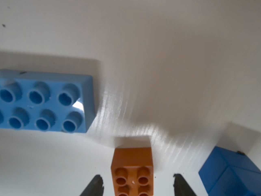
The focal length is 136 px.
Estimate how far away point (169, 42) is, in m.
0.087
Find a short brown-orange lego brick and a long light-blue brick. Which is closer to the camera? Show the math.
Short brown-orange lego brick: at (132, 174), depth ≈ 10.3 cm
Long light-blue brick: at (31, 102), depth ≈ 8.0 cm
Compare the depths: 8.0 < 10.3
Closer to the camera: long light-blue brick
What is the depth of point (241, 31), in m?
0.086
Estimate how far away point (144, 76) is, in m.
0.095
